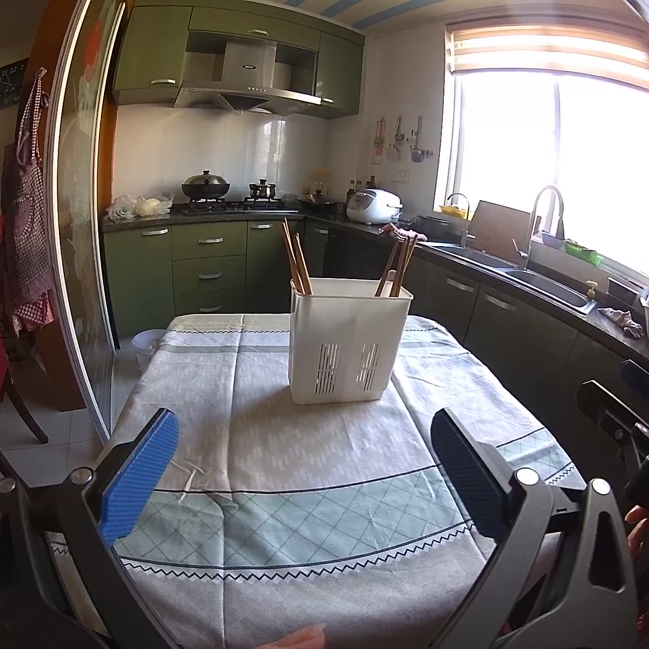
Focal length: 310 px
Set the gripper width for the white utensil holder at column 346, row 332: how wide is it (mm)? 138
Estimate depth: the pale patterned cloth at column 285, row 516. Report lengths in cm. 24.9
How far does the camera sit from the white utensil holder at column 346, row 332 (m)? 0.355
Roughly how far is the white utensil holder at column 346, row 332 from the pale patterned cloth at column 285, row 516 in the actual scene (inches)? 8.4
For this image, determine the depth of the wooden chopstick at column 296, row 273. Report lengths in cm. 33.8
